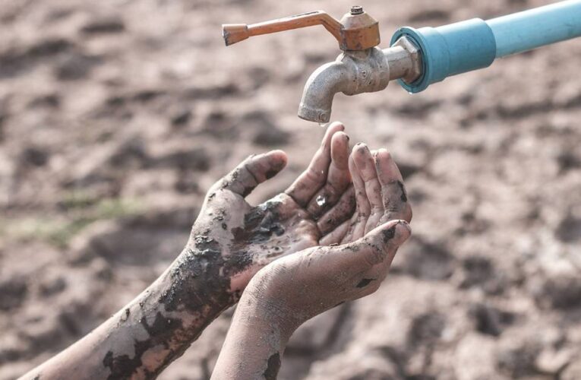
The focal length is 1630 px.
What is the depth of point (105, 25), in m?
1.851
